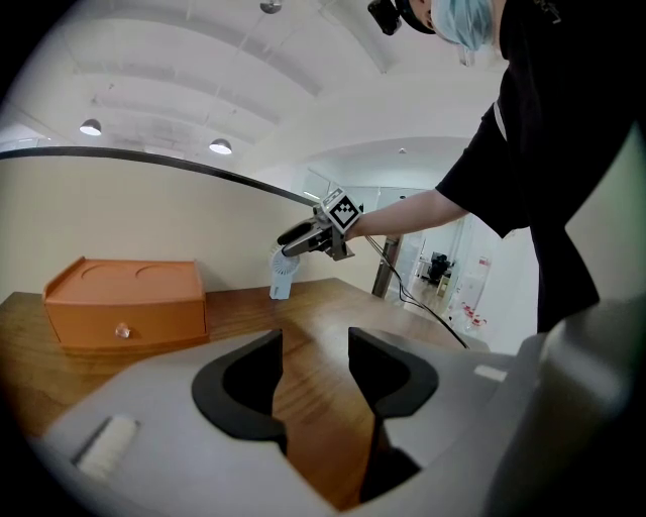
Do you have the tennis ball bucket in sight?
No.
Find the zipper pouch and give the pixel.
I don't see the zipper pouch anywhere in the frame.
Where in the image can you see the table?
x=332, y=302
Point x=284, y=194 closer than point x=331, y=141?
Yes.
